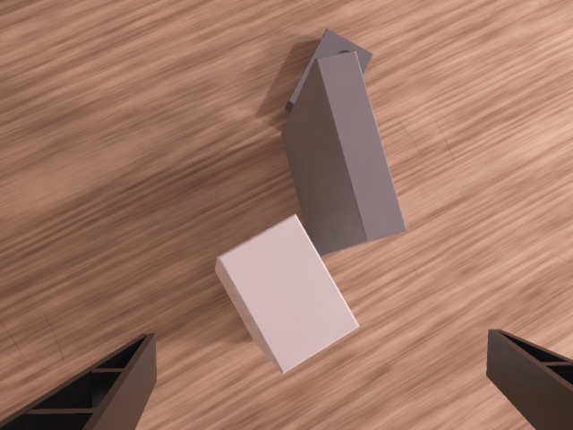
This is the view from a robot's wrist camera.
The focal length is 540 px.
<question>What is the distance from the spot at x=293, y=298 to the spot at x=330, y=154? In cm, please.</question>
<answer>8.0 centimetres</answer>
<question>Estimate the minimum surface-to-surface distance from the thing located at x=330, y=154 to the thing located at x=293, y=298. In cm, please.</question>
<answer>2.5 centimetres</answer>
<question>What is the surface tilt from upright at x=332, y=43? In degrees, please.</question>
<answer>90°</answer>
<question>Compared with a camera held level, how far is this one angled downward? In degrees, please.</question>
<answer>79°</answer>
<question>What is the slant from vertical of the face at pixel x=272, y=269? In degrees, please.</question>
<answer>90°</answer>
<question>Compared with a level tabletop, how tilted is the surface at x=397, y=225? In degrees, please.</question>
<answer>0°</answer>
